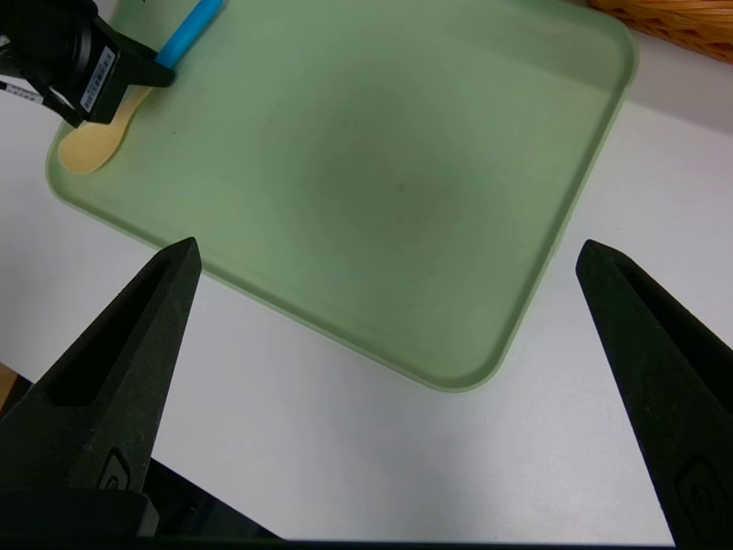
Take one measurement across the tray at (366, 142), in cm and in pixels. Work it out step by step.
True size ≈ 30.5 cm
Edges: (194, 49), (564, 222)
Size in pixels = √((564 − 194)² + (222 − 49)²) = 408 px
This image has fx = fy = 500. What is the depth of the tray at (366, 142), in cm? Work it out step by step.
Depth = focal length × true size / size in pixels = 500 × 30.5 / 408 = 37.4 cm
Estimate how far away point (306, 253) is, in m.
0.354
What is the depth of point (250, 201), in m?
0.367
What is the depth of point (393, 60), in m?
0.355
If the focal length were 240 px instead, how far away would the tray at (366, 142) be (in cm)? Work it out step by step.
Depth = focal length × true size / size in pixels = 240 × 30.5 / 408 = 17.9 cm
